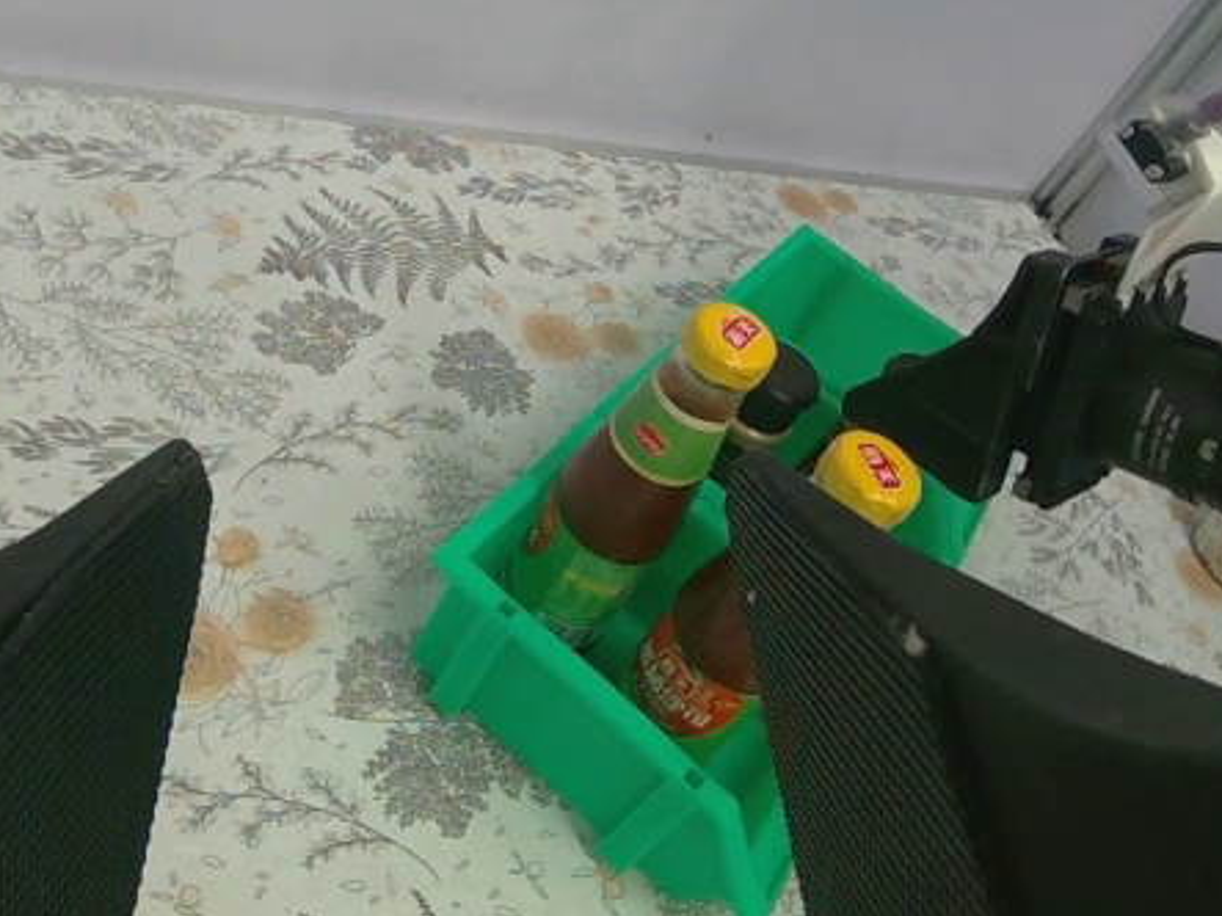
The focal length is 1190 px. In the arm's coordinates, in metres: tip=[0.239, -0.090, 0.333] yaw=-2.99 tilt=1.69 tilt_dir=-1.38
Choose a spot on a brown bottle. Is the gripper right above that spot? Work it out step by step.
Brown bottle: at (599, 536)
Spot straight below the gripper: below the picture
Gap right in the picture ≈ 0.123 m
Gap up in the picture ≈ 0.185 m
Picture right, in the arm's axes = (cos(yaw), sin(yaw)) = (cos(-2.99), sin(-2.99)) = (-0.989, -0.151)
Picture up, in the arm's axes = (-sin(yaw), cos(yaw)) = (0.151, -0.989)
Move = gap right × picture right + gap up × picture up = 0.123 × (-0.989, -0.151) + 0.185 × (0.151, -0.989) = (-0.094, -0.202) m
Target = tip + move = (0.239, -0.090) + (-0.094, -0.202) = (0.145, -0.292) m
Length of the move = √((-0.094)² + (-0.202)²) = 0.223 m
Lined up (within 0.02 m)? 0.223 ≥ 0.02, so no
